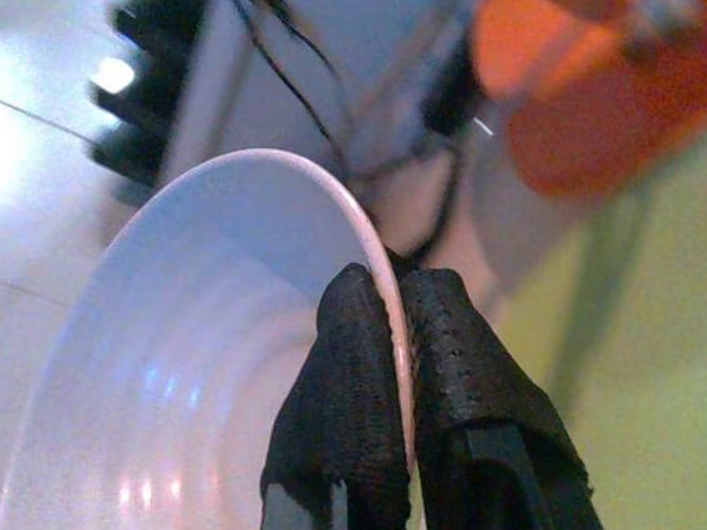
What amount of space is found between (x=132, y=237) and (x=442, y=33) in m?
0.388

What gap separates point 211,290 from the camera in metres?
0.172

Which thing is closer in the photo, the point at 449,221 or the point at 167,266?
the point at 167,266

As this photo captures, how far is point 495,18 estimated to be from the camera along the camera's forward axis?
324mm

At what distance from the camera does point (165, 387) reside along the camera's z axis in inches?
7.01

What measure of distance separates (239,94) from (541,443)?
0.487m

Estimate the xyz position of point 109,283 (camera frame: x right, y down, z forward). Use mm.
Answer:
(-82, 6, 171)

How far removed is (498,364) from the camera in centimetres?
6.7

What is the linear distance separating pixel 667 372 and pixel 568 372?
4.8cm

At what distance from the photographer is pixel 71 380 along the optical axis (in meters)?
0.172

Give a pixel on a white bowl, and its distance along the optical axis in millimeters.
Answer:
[185,395], 177 millimeters

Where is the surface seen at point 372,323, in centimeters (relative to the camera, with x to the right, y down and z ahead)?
(0.3, 0.9, 7.6)

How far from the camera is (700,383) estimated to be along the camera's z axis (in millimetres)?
167

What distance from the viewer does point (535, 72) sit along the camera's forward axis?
0.288 meters

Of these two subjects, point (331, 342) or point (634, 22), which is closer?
point (331, 342)

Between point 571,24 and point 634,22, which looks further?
point 571,24

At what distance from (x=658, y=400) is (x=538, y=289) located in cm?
9.7

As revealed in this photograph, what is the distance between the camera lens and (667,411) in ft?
0.572
